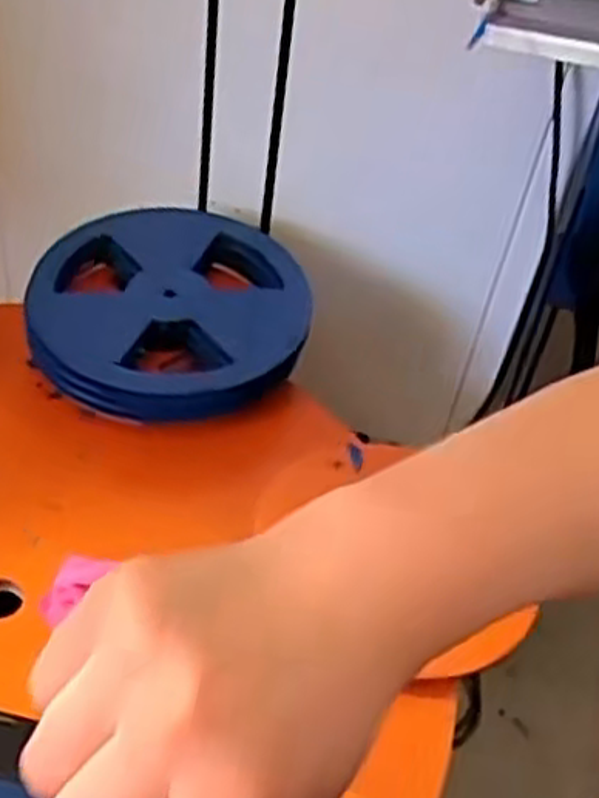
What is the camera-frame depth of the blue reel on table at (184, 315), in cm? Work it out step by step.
Edges: (23, 315), (312, 315)
True span across the line of sight: about 34.2 cm
Apparent span = 312 - 23 = 289 px
Focal length: about 1030 px
Depth = focal length * true span / apparent span = 1030 * 34.2 / 289 = 121.9 cm
